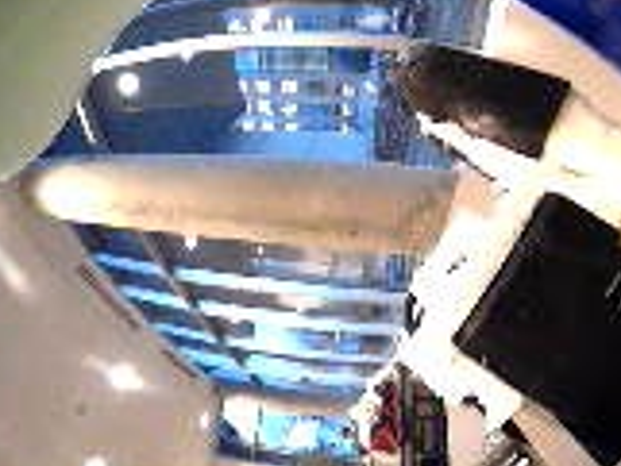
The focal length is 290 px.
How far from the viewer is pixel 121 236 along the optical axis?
143.98 inches

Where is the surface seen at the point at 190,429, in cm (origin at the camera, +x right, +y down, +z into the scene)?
(-237.3, 353.2, 469.6)

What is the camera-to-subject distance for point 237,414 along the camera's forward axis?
18.046ft

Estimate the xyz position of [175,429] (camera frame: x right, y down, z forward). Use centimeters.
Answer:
(-249.2, 330.0, 434.2)

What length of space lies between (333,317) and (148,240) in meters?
2.508

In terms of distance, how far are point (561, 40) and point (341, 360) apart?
509.3 centimetres

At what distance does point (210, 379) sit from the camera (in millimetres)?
5803

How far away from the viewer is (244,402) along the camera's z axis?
5.657 metres

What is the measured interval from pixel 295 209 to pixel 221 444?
5865 millimetres

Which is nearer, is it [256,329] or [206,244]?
[206,244]

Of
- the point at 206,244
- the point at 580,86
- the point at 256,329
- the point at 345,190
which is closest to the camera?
the point at 580,86

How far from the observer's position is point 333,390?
5.438 metres

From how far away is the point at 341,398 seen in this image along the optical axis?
17.937 feet

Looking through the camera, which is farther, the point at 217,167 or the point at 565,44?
the point at 217,167

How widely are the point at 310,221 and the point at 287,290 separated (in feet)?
6.713

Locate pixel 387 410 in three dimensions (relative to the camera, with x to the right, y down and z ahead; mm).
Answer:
(401, 1051, 1510)

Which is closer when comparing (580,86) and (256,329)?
(580,86)

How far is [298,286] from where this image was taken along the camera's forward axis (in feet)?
11.599

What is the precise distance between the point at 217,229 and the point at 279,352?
3.409 meters

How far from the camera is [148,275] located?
13.106ft

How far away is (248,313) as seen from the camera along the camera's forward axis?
4017mm

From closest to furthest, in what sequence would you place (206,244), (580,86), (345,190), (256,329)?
1. (580,86)
2. (345,190)
3. (206,244)
4. (256,329)

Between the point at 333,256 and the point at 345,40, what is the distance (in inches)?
89.28
